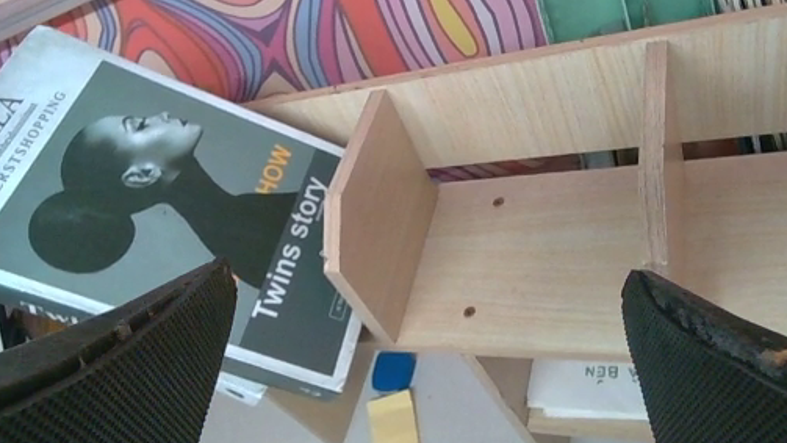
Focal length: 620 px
how far till the fingertips are even with the grey-toned book cover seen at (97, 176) 6.9 inches
Horizontal alignment with the grey-toned book cover requires moving which way, left or right? left
Please report the left/right offset of the bookshelf from the gripper. right 1.8 inches
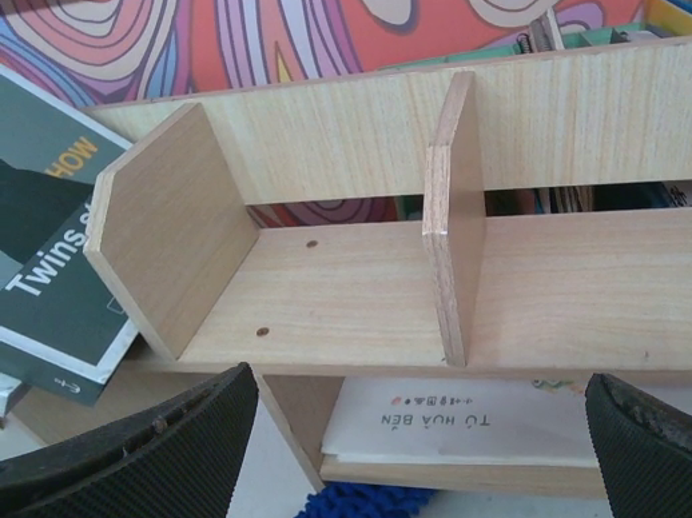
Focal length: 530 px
how far till the fingertips are even with the divider seen at (456, 216) 4.7 inches
Horizontal alignment with the divider seen at (456, 216) requires moving which way, left or right? right
